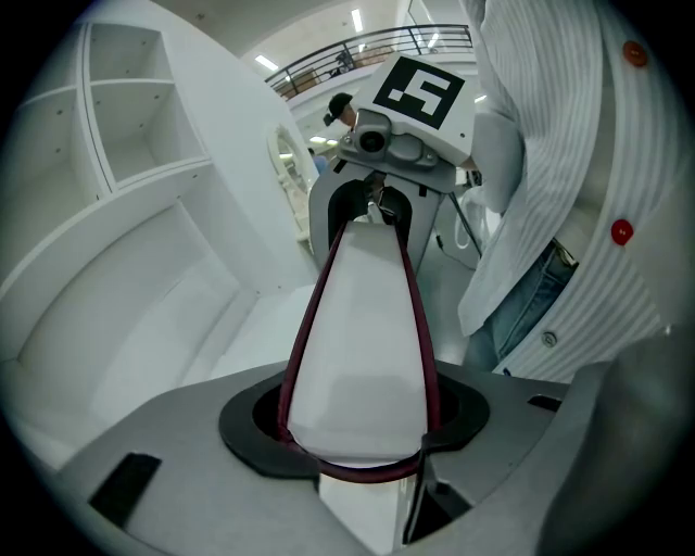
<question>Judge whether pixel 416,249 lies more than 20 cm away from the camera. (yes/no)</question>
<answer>No</answer>
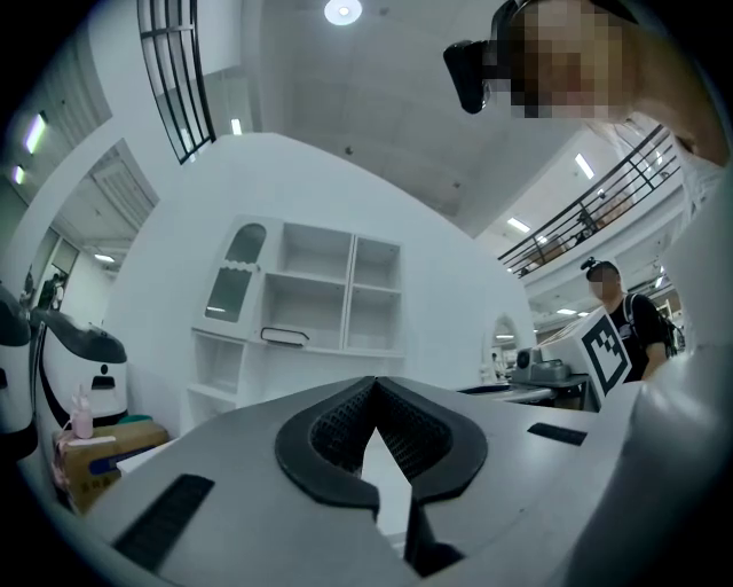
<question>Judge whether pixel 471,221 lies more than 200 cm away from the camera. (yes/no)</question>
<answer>Yes</answer>
